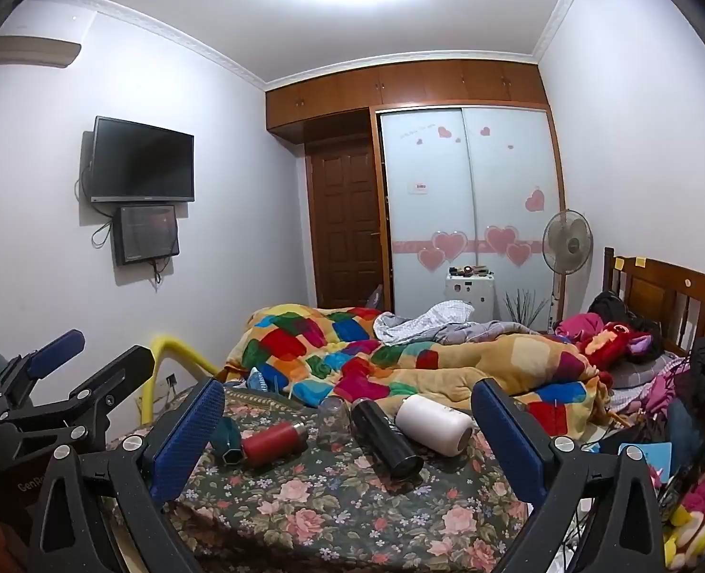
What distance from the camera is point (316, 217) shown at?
318.6cm

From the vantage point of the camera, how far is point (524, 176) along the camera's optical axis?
1960 millimetres

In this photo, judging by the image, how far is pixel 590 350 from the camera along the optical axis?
82.6 cm

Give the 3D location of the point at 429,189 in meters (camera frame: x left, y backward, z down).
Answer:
(-0.623, -2.233, -0.789)

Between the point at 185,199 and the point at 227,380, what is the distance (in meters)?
1.108

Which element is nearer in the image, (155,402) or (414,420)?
(414,420)

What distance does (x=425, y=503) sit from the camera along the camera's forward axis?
35.8 cm

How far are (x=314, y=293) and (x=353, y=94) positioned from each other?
217.9 cm

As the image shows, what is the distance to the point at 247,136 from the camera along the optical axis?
2182 mm

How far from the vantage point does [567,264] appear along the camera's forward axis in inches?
60.91

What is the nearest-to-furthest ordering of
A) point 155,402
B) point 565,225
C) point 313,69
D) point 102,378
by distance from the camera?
1. point 102,378
2. point 155,402
3. point 565,225
4. point 313,69

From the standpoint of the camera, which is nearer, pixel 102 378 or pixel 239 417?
pixel 102 378

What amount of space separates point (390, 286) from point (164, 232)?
1757mm

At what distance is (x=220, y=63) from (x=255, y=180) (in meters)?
1.128

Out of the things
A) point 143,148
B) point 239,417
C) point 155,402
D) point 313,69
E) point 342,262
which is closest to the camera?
point 239,417

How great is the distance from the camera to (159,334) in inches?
53.53

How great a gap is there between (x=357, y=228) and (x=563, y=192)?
6.805 ft

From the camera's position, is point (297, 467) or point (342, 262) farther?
point (342, 262)

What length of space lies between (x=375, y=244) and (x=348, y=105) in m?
1.434

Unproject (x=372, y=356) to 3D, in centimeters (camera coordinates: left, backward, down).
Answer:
(-7.8, -108.7, 26.3)

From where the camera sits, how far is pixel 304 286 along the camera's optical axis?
330.5cm

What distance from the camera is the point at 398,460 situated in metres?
0.400

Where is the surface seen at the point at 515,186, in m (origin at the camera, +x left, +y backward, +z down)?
(-1.305, -2.005, -0.815)
